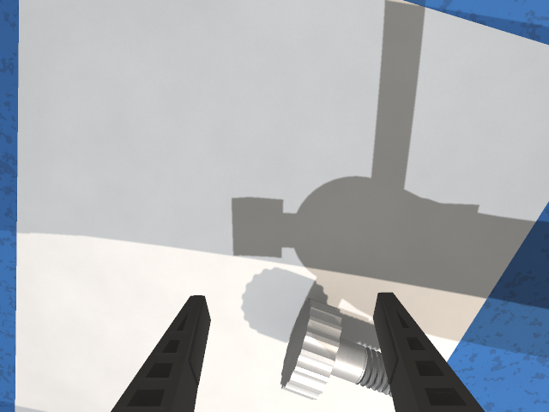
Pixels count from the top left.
[request] Is the gap between the camera and the bolt at [320, 354] smaller than 0.3 metres? Reply YES or NO.
[reply] YES
[request] Work out which of pixel [32, 286] and pixel [162, 139] is closer to the camera. Answer in a sentence.
[reply] In the comparison between pixel [32, 286] and pixel [162, 139], the closer to the camera is pixel [162, 139].
[request] Identify the one closer to the camera: pixel [146, 327] or pixel [364, 366]. Answer in a sentence.
[reply] Between pixel [364, 366] and pixel [146, 327], the nearer to the camera turns out to be pixel [364, 366].
[request] Please report the distance between the lens and pixel [385, 190]. Answer in a sentence.
[reply] Pixel [385, 190] has a depth from the camera of 0.178 metres.
[request] What's the camera depth reading for pixel [382, 126]? Answer in a sentence.
[reply] The camera sees pixel [382, 126] at a depth of 0.168 metres.
